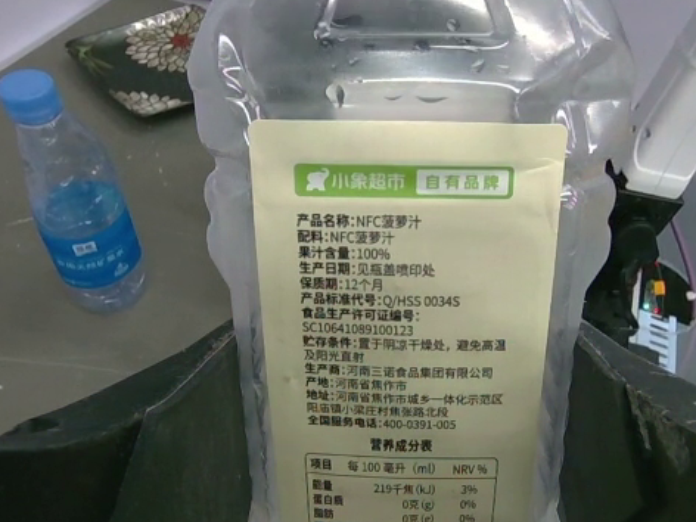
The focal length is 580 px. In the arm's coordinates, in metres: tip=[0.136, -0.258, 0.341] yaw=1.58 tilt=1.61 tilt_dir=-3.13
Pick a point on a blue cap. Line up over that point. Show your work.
Blue cap: pixel (27, 92)
Spot straight below the gripper: (406, 318)
Error right in the picture ≈ -0.226 m
Error up in the picture ≈ 0.217 m
Picture right, in the arm's axes = (cos(yaw), sin(yaw)) = (cos(1.58), sin(1.58)) = (-0.009, 1.000)
Picture up, in the arm's axes = (-sin(yaw), cos(yaw)) = (-1.000, -0.009)
Move = error right × picture right + error up × picture up = -0.226 × (-0.009, 1.000) + 0.217 × (-1.000, -0.009) = (-0.215, -0.228) m
Goal = tip + move = (0.136, -0.258) + (-0.215, -0.228) = (-0.079, -0.486) m
Length of the move = √((-0.215)² + (-0.228)²) = 0.313 m
Lined up before moving (within 0.02 m)? 0.313 ≥ 0.02, so no
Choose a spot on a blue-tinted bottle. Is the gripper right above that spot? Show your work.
Blue-tinted bottle: pixel (78, 205)
Spot straight below the gripper: (406, 318)
Error right in the picture ≈ -0.218 m
Error up in the picture ≈ 0.207 m
Picture right, in the arm's axes = (cos(yaw), sin(yaw)) = (cos(1.58), sin(1.58)) = (-0.009, 1.000)
Picture up, in the arm's axes = (-sin(yaw), cos(yaw)) = (-1.000, -0.009)
Move = error right × picture right + error up × picture up = -0.218 × (-0.009, 1.000) + 0.207 × (-1.000, -0.009) = (-0.205, -0.220) m
Goal = tip + move = (0.136, -0.258) + (-0.205, -0.220) = (-0.069, -0.478) m
Length of the move = √((-0.205)² + (-0.220)²) = 0.301 m
Lined up (within 0.02 m)? 0.301 ≥ 0.02, so no
